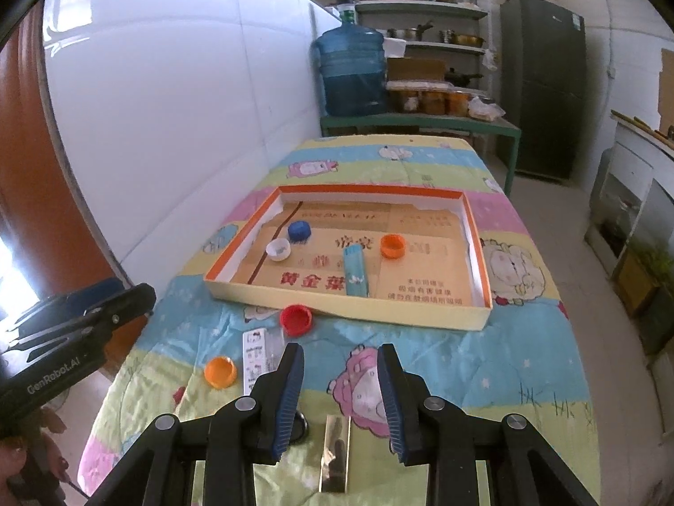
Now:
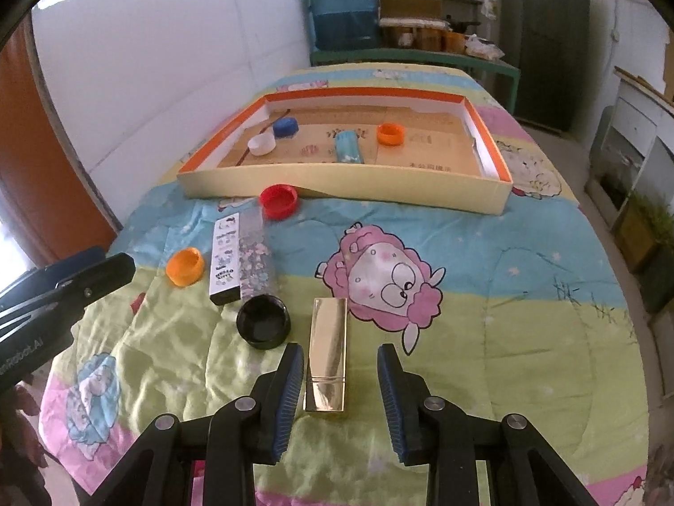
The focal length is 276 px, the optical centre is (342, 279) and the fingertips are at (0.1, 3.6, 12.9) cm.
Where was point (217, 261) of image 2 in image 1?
[249, 373]
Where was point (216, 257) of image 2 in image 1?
[247, 369]
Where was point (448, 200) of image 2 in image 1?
[437, 323]
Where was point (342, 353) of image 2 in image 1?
[346, 449]
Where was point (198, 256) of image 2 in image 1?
[231, 364]
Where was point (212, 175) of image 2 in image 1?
[238, 288]
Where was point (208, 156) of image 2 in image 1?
[230, 257]
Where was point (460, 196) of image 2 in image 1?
[447, 320]
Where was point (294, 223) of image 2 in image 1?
[309, 341]
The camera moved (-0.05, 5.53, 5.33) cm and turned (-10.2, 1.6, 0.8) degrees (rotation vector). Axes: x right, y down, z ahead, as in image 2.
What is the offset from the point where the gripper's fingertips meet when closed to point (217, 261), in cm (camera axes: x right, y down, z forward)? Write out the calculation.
Same point in image 1: (249, 373)
Lens distortion: too large to triangulate
Depth ≈ 17.6 cm
Right of the camera ≈ -8.6 cm
Down from the camera ≈ -1.2 cm
From the fingertips = (right, down, depth) - fingertips = (-8.6, -1.2, 17.6) - (0.1, 3.6, 12.9) = (-8.7, -4.8, 4.7) cm
Between the fingers? no
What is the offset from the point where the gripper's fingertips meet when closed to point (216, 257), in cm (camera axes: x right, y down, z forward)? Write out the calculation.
Same point in image 1: (247, 369)
Lens distortion: too large to triangulate
Depth ≈ 17.9 cm
Right of the camera ≈ -8.9 cm
Down from the camera ≈ -1.6 cm
From the fingertips = (right, down, depth) - fingertips = (-8.9, -1.6, 17.9) - (0.1, 3.6, 12.9) = (-9.0, -5.2, 5.0) cm
Between the fingers? no
